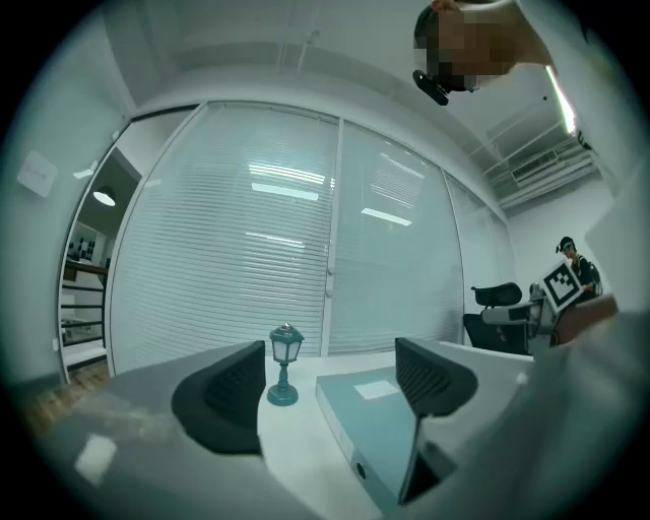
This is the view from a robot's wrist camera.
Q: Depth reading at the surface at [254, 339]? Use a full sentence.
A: By my estimate, the surface at [254, 339] is 52.4 cm from the camera.
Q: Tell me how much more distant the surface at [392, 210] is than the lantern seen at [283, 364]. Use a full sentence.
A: Relative to the camera, the surface at [392, 210] is deeper than the lantern seen at [283, 364] by 54.1 cm.
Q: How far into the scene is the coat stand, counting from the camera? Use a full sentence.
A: I don't see any coat stand in this image.
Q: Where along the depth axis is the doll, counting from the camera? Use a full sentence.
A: The camera can't see the doll from here.
